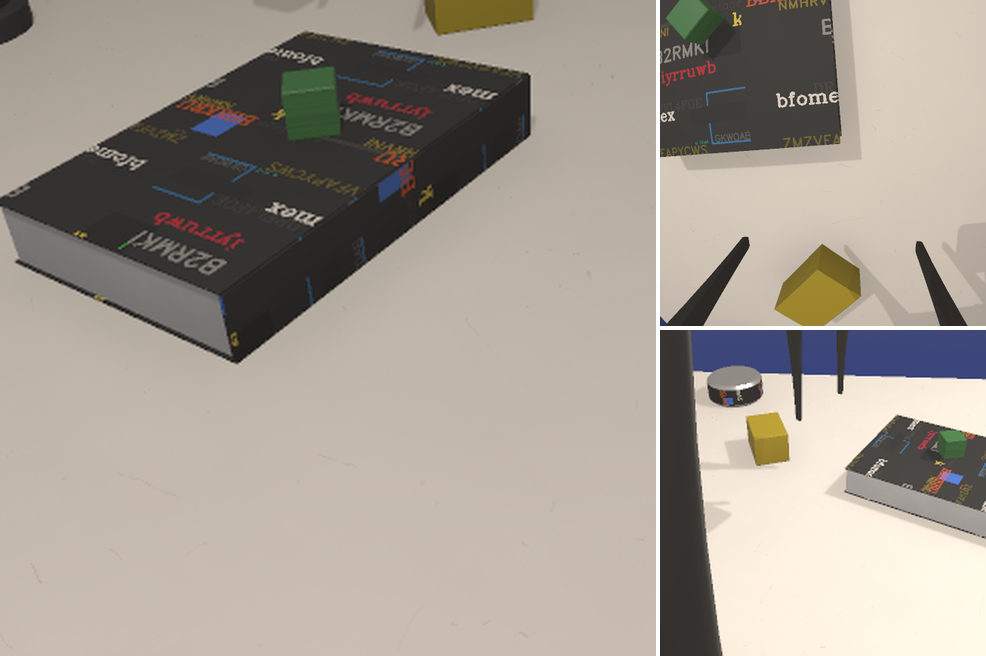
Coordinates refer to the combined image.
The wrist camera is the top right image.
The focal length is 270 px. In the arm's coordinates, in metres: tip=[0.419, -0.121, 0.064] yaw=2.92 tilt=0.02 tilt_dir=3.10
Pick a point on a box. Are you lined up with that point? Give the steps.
Box: at (819, 289)
Spot straight below the gripper: (838, 178)
Gap right in the picture ≈ -0.015 m
Gap up in the picture ≈ -0.080 m
Picture right, in the arm's axes = (cos(yaw), sin(yaw)) = (cos(2.92), sin(2.92)) = (-0.976, 0.220)
Picture up, in the arm's axes = (-sin(yaw), cos(yaw)) = (-0.220, -0.976)
Move = gap right × picture right + gap up × picture up = -0.015 × (-0.976, 0.220) + (-0.080) × (-0.220, -0.976) = (0.032, 0.075) m
Goal = tip + move = (0.419, -0.121) + (0.032, 0.075) = (0.451, -0.046) m
Distance to move = √(0.032² + 0.075²) = 0.082 m
Lined up (within 0.02 m)? 0.082 ≥ 0.02, so no
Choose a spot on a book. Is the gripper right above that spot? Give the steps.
Book: at (748, 54)
Spot straight below the gripper: (838, 178)
Gap right in the picture ≈ -0.059 m
Gap up in the picture ≈ 0.095 m
Picture right, in the arm's axes = (cos(yaw), sin(yaw)) = (cos(2.92), sin(2.92)) = (-0.976, 0.220)
Picture up, in the arm's axes = (-sin(yaw), cos(yaw)) = (-0.220, -0.976)
Move = gap right × picture right + gap up × picture up = -0.059 × (-0.976, 0.220) + 0.095 × (-0.220, -0.976) = (0.037, -0.106) m
Goal = tip + move = (0.419, -0.121) + (0.037, -0.106) = (0.456, -0.227) m
Distance to move = √(0.037² + (-0.106)²) = 0.112 m
Lined up (within 0.02 m)? 0.112 ≥ 0.02, so no
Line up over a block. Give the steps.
Block: at (694, 18)
Spot straight below the gripper: (838, 178)
Gap right in the picture ≈ -0.088 m
Gap up in the picture ≈ 0.118 m
Picture right, in the arm's axes = (cos(yaw), sin(yaw)) = (cos(2.92), sin(2.92)) = (-0.976, 0.220)
Picture up, in the arm's axes = (-sin(yaw), cos(yaw)) = (-0.220, -0.976)
Move = gap right × picture right + gap up × picture up = -0.088 × (-0.976, 0.220) + 0.118 × (-0.220, -0.976) = (0.060, -0.135) m
Goal = tip + move = (0.419, -0.121) + (0.060, -0.135) = (0.479, -0.256) m
Distance to move = √(0.060² + (-0.135)²) = 0.148 m
Already lined up (within 0.02 m)? 0.148 ≥ 0.02, so no
